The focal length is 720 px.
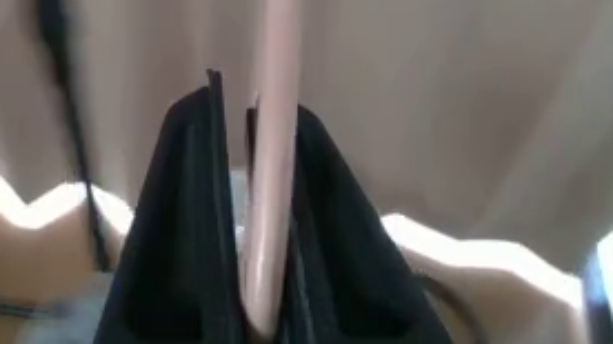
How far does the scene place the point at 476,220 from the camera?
48.09 inches

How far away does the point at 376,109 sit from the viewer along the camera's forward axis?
3.283 feet

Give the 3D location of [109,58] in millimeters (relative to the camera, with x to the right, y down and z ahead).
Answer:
(-240, -139, 856)

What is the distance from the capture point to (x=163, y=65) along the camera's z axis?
87.7cm

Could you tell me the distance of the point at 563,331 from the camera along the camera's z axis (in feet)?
3.922

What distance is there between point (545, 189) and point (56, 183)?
73.7 cm

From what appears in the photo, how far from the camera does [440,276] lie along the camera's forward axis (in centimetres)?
120.9

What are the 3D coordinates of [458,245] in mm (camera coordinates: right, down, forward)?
(240, 117, 1223)

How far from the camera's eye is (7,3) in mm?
750

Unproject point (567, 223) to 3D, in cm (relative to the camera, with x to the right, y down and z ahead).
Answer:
(39.7, 7.8, 119.5)

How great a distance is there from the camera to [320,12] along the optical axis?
0.830 meters

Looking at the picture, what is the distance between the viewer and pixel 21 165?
3.323 feet

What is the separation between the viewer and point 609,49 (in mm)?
905

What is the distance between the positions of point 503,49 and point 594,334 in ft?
1.683
